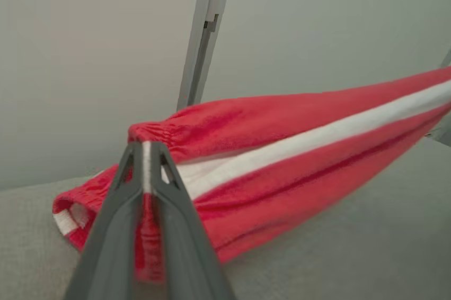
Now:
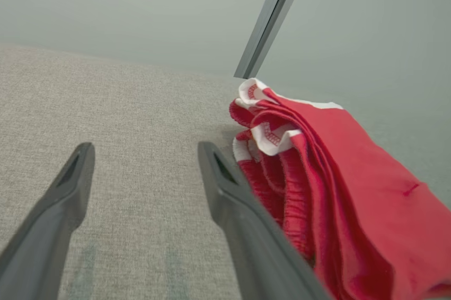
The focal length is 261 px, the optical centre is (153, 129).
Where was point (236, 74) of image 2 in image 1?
hidden
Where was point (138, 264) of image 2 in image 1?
out of view
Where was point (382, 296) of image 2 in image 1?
out of view
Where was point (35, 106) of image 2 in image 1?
out of view
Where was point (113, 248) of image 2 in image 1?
out of view
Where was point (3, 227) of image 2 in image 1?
out of view
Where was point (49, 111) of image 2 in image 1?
out of view
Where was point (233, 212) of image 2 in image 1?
on the gripper
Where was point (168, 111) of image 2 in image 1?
out of view
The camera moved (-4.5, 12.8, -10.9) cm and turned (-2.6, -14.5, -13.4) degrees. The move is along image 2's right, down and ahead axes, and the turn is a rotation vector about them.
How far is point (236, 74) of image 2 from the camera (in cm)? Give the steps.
In image 1: hidden, so can't triangulate
Depth ~ 70.4 cm
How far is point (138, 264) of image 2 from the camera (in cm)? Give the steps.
In image 1: out of view, so can't triangulate
Depth ~ 14.5 cm
